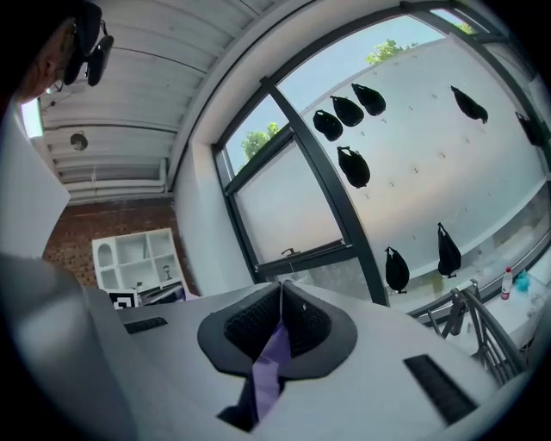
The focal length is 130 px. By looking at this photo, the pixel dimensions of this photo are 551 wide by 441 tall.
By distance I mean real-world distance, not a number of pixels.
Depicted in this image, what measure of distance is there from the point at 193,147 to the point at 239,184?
2.407 feet

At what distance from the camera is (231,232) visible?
1150 mm

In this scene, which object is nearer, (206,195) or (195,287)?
(206,195)

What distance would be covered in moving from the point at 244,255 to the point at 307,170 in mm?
884

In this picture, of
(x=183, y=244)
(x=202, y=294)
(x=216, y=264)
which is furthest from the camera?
(x=183, y=244)

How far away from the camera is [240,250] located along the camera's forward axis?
1149 millimetres

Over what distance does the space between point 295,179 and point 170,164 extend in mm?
1760

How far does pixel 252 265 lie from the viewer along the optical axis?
111.9 centimetres

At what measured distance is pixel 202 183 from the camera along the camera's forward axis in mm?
1099

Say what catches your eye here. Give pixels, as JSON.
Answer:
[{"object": "purple strip", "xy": [270, 363]}]

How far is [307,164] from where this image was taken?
77.9 cm

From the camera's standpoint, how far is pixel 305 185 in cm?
80.7

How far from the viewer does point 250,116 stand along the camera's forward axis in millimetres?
1057

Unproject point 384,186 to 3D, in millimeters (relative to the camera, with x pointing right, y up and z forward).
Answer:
(534, 174, 576)

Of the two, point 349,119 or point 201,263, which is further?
point 201,263

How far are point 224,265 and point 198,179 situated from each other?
32.47 inches

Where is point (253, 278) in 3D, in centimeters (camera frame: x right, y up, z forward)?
(-26.5, -53.4, 110.0)

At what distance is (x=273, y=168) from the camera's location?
37.02 inches
